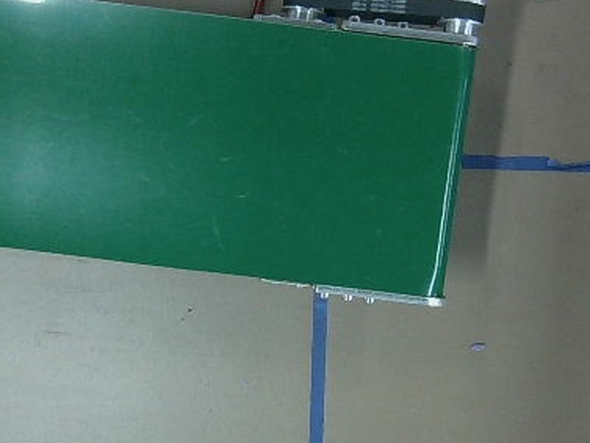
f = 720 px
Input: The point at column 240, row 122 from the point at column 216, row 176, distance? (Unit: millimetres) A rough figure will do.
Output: Close to 34 mm.
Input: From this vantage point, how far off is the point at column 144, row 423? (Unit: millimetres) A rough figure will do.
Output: Estimated at 532 mm.
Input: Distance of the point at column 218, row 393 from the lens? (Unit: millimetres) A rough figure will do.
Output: It's 526 mm away.
